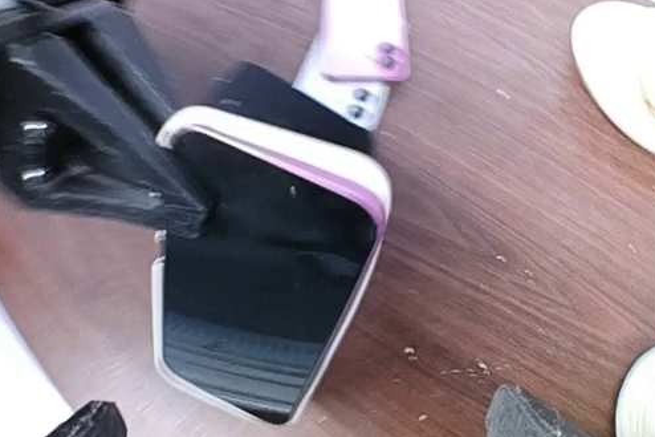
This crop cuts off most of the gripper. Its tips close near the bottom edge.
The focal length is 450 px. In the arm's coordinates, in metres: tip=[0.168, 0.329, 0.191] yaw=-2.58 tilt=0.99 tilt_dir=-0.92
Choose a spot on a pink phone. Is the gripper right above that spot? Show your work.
Pink phone: pixel (363, 13)
Spot straight below the gripper: (347, 433)
Gap right in the image ~ 0.042 m
Gap up in the image ~ 0.348 m
Image right, in the arm's axes = (cos(yaw), sin(yaw)) = (cos(-2.58), sin(-2.58)) = (-0.846, -0.533)
Image up, in the arm's axes = (-sin(yaw), cos(yaw)) = (0.533, -0.846)
Move = gap right * image right + gap up * image up = 0.042 * (-0.846, -0.533) + 0.348 * (0.533, -0.846) = (0.150, -0.317) m
New position = tip + move = (0.168, 0.329) + (0.150, -0.317) = (0.318, 0.012) m
Length of the move = sqrt(0.150**2 + (-0.317)**2) = 0.351 m
Lined up (within 0.02 m)? 0.351 >= 0.02, so no
